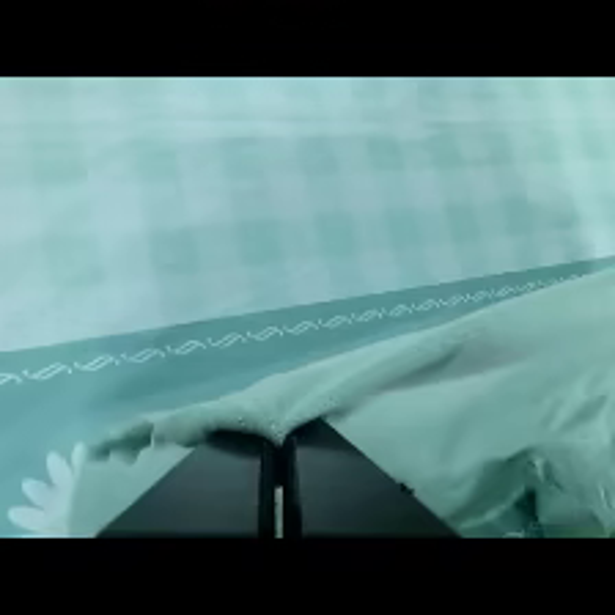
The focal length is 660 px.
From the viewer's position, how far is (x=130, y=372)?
1.594 ft

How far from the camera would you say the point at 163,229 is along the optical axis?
0.53 meters

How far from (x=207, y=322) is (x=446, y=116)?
35.8cm

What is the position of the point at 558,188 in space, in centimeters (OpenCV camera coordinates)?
(30.7, -14.7, 74.3)

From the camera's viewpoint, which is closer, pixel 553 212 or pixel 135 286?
pixel 135 286

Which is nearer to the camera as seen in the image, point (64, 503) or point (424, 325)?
point (64, 503)

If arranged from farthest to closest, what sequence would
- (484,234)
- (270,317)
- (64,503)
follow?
(484,234) > (270,317) > (64,503)

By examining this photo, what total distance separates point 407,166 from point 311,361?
0.23 meters

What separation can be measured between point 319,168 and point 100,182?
20.1cm

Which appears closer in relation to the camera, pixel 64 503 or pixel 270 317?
pixel 64 503

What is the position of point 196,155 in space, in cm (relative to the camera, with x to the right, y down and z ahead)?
(-7.6, -13.7, 55.5)

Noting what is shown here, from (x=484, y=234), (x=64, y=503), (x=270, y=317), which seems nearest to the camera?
(x=64, y=503)

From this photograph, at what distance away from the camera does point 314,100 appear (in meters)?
0.62

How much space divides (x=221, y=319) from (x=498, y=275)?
30.9 centimetres

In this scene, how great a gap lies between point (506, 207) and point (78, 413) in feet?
1.59

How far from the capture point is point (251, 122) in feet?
1.92

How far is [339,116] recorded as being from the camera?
24.82 inches

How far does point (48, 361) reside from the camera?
46.3cm

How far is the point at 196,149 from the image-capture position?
556 millimetres

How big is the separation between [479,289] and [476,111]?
0.670 feet

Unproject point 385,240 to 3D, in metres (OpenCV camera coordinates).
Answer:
(0.093, -0.073, 0.620)

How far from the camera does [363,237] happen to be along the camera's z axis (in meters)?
0.61

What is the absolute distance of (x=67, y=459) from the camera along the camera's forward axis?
0.45m
